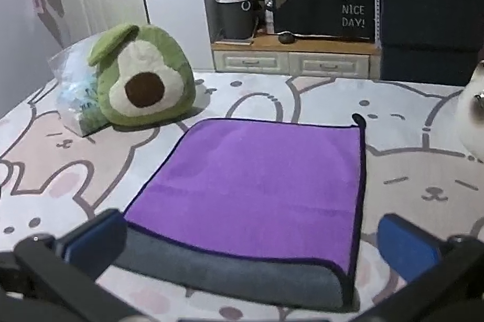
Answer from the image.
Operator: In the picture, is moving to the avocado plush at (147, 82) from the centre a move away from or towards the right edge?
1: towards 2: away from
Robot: 2
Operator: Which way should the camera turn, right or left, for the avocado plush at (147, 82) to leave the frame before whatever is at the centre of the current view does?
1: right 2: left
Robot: 1
